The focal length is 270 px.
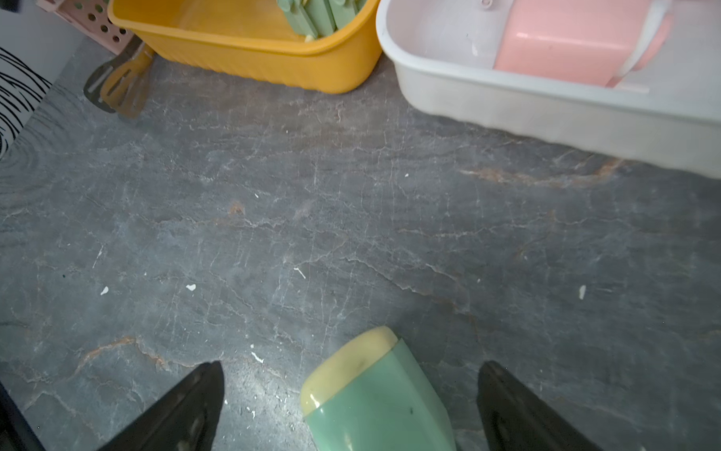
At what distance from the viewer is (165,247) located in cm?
27.7

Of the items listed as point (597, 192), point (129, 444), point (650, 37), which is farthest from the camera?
point (597, 192)

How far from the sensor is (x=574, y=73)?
0.160 m

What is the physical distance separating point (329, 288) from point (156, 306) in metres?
0.184

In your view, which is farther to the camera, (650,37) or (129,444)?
(650,37)

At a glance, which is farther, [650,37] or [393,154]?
[393,154]

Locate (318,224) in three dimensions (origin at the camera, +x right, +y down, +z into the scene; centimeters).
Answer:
(-3.9, -0.1, 24.2)

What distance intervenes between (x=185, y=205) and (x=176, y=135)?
3.82 inches

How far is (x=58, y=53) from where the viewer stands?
1.535ft

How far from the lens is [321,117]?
10.81 inches

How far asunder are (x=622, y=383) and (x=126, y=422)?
38.3cm

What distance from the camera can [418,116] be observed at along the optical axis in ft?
0.815

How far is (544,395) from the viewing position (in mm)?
173

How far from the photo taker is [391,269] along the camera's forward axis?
21.6 centimetres

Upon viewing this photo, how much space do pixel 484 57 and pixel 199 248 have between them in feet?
1.058

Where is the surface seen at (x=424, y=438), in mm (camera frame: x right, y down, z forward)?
(27, 85, 116)

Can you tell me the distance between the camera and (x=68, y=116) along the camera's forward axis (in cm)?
39.2

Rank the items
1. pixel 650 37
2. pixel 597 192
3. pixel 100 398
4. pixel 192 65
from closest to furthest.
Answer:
pixel 650 37 → pixel 597 192 → pixel 100 398 → pixel 192 65

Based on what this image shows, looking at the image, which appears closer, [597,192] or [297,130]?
[597,192]

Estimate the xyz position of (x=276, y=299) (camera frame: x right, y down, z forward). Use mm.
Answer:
(-75, 61, 231)

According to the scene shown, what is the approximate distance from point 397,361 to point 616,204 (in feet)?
0.613

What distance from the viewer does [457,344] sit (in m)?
0.191

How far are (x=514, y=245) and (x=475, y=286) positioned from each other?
40 millimetres
